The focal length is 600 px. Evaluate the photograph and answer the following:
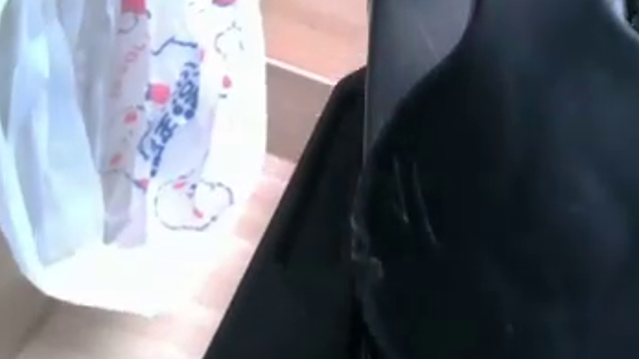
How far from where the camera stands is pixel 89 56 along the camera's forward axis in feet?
1.558

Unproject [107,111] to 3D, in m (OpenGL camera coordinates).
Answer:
(-0.169, 0.057, -0.520)

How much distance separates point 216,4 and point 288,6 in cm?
38.5

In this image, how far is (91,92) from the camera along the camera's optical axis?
49.5cm

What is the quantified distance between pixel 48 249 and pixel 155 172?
0.338 ft

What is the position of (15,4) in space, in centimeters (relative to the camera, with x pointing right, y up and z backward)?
(-17.5, 10.3, -37.5)

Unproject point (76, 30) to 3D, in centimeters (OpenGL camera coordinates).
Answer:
(-16.9, 10.7, -45.0)

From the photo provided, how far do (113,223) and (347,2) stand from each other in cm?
40.0

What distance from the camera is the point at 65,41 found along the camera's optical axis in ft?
1.445

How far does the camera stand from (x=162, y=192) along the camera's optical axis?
56.3 cm

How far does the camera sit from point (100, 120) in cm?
51.7

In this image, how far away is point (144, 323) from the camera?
2.158 ft

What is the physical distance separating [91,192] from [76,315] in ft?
0.523

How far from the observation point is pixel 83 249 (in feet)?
1.714

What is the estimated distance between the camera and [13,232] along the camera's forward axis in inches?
16.31

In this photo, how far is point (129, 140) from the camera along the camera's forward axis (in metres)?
0.535

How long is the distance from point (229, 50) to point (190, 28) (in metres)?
0.046
